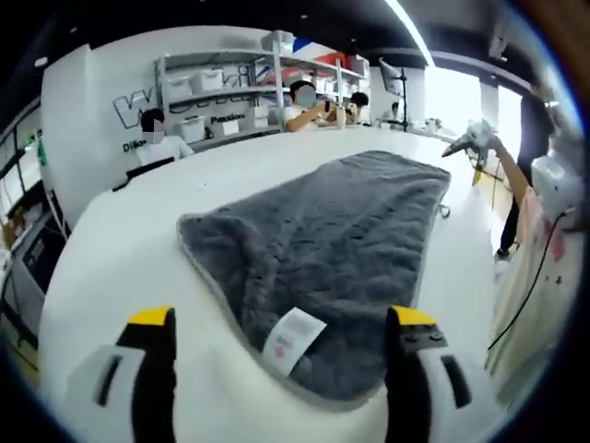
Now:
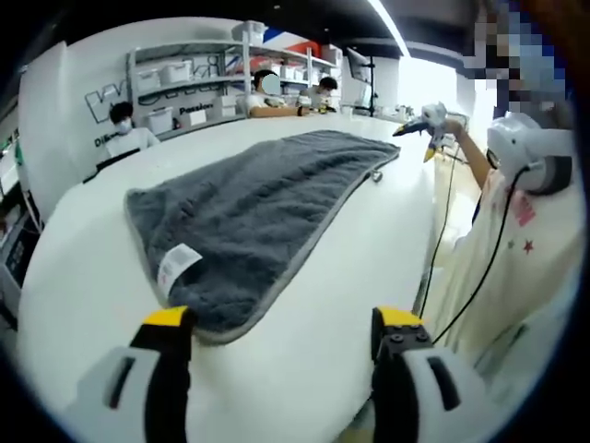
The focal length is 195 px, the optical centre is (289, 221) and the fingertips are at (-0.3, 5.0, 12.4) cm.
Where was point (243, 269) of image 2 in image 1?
[369, 333]
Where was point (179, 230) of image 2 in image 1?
[274, 282]
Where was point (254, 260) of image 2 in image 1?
[380, 322]
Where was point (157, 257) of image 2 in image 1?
[260, 323]
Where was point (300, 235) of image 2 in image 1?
[406, 288]
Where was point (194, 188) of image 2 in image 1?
[279, 226]
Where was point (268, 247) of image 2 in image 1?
[384, 304]
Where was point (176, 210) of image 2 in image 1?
[266, 257]
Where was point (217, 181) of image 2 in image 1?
[296, 215]
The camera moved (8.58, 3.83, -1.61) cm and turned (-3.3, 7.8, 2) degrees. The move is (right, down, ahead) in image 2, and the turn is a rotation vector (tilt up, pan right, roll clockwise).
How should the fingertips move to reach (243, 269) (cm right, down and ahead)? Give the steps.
Same point in image 1: (369, 333)
Lens distortion: too large to triangulate
Depth by eye ~ 15.5 cm
Right of the camera ~ -3.8 cm
Down from the camera ~ 4.0 cm
From the fingertips = (right, down, depth) - fingertips = (-3.8, 4.0, 15.5) - (-0.3, 5.0, 12.4) = (-3.5, -1.0, 3.1) cm
If I closed now, would that point be between the fingertips? no
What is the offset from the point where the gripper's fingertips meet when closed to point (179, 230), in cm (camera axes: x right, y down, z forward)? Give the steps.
Same point in image 1: (274, 282)
Lens distortion: too large to triangulate
Depth by eye ~ 19.2 cm
Right of the camera ~ -12.2 cm
Down from the camera ~ 1.0 cm
From the fingertips = (right, down, depth) - fingertips = (-12.2, 1.0, 19.2) - (-0.3, 5.0, 12.4) = (-11.9, -4.0, 6.8) cm
If I closed now, would that point be between the fingertips? no
